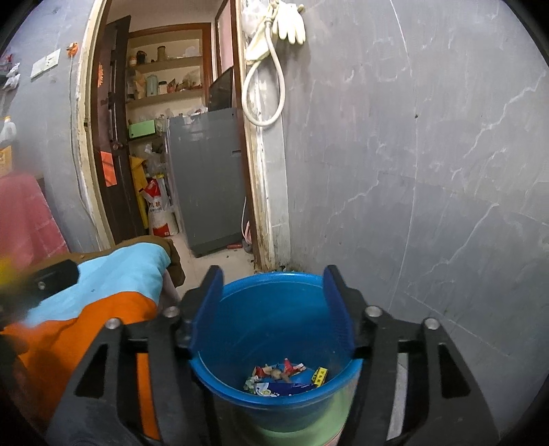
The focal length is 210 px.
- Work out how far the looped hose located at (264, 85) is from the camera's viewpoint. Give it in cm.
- Approx. 74.7 cm
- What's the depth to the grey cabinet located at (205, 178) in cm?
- Approx. 113.1 cm
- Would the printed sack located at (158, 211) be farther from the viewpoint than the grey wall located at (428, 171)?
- Yes
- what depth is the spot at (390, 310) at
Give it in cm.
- Approx. 50.5 cm
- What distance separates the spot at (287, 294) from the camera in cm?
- Approx. 38.9 cm
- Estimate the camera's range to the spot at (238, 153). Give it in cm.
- Approx. 117.9 cm
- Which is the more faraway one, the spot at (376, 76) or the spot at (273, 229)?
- The spot at (273, 229)
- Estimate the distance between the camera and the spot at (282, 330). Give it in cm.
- Approx. 40.8 cm
